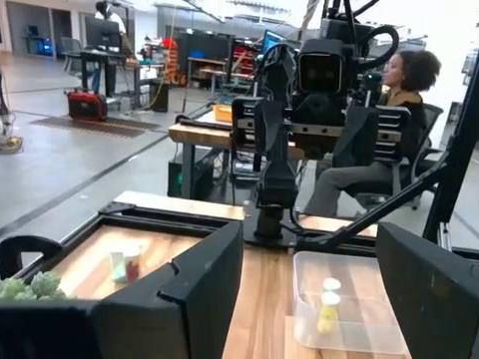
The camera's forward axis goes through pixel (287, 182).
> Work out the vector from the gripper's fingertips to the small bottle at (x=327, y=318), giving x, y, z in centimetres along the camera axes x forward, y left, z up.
[35.3, -4.9, -17.7]
